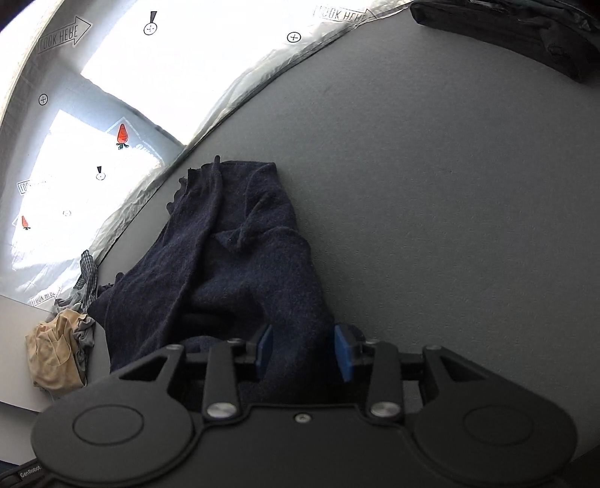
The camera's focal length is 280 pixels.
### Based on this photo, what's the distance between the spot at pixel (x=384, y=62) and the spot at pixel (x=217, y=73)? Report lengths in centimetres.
34.9

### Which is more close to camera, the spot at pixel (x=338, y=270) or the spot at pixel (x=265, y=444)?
spot at pixel (x=265, y=444)

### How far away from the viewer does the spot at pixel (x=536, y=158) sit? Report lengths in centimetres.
18.0

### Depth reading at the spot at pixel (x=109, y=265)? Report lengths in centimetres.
68.4

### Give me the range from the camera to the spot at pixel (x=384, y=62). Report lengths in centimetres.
34.3

